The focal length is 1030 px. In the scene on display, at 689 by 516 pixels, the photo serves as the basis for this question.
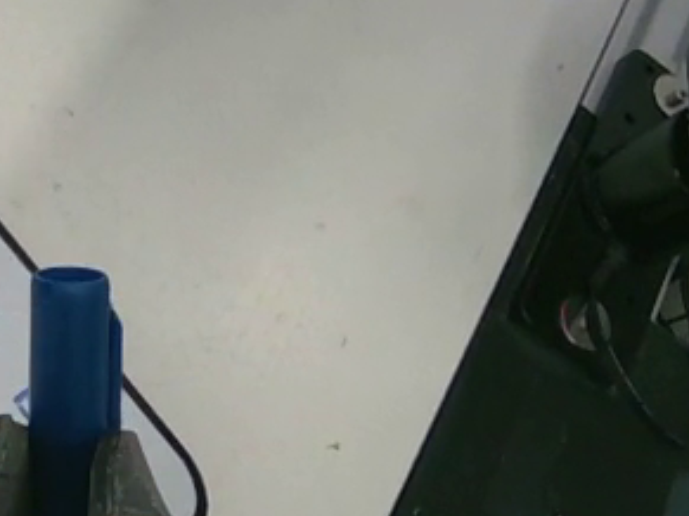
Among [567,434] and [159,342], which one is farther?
[567,434]

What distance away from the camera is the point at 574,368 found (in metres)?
0.55

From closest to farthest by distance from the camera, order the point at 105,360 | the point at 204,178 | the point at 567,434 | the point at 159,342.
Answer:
1. the point at 105,360
2. the point at 159,342
3. the point at 204,178
4. the point at 567,434

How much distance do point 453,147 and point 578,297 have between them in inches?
3.92

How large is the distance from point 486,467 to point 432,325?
0.07 meters

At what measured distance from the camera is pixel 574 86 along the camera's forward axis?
62.2cm

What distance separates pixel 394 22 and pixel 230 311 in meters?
0.20

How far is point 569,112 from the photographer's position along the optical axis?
2.011ft

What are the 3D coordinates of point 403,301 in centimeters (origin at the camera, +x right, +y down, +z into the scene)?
(2.6, 2.2, 51.6)

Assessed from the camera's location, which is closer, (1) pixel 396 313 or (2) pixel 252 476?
(2) pixel 252 476

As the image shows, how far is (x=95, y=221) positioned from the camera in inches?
17.63

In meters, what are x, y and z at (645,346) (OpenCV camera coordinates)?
(0.150, 0.047, 0.577)

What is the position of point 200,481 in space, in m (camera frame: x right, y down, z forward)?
(-0.061, 0.095, 0.428)

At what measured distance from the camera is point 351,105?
0.54 m

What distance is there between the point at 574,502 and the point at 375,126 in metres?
0.21

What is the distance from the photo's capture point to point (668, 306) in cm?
59.5

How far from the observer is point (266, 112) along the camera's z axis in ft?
1.68

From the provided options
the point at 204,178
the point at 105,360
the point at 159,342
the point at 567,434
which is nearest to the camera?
the point at 105,360

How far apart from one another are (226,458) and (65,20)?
21.7cm

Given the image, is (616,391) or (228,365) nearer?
(228,365)

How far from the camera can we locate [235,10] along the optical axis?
524 millimetres

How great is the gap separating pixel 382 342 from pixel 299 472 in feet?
0.26

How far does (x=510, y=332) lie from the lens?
539 mm
